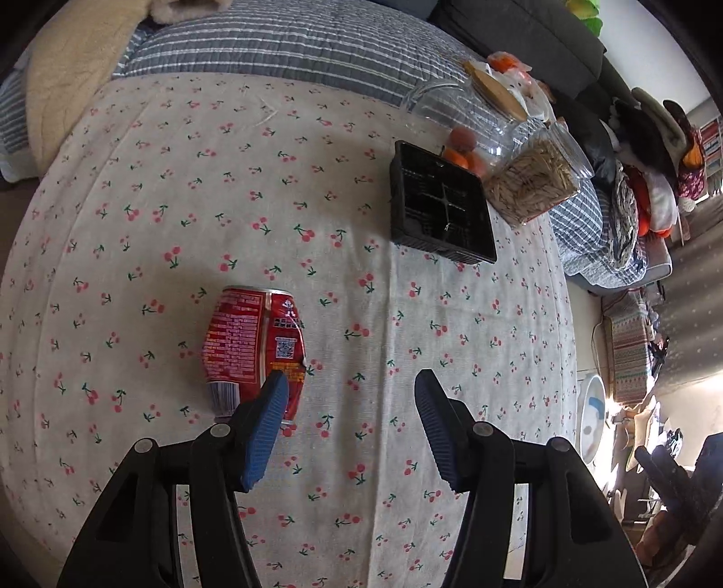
Question: Pixel (184,341) to pixel (554,330), how far? Give it in inches.
Answer: About 16.7 inches, straight-line.

Question: Between pixel (145,166) and pixel (507,156), how much farther out is the latter? Give it in inches.
Answer: I'd say 3.9 inches.

Question: From the camera's point of view, is pixel (393,411) more than 20 inches away? (Y/N)
Answer: N

